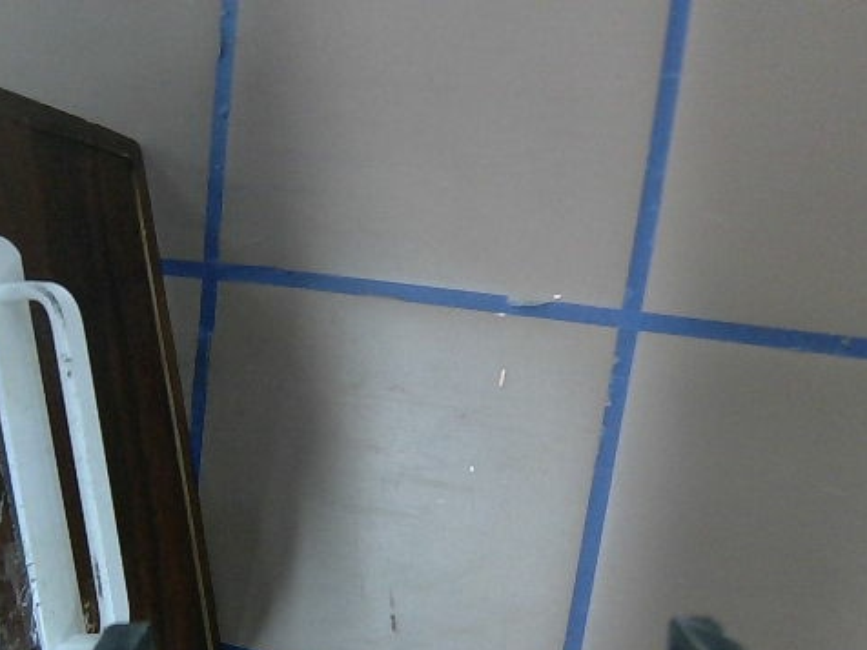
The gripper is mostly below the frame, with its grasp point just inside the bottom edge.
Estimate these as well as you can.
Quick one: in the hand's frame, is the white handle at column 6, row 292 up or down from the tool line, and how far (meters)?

up: 0.056 meters

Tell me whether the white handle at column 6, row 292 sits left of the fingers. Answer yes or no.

yes

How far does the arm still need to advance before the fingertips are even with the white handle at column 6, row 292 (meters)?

about 0.207 meters

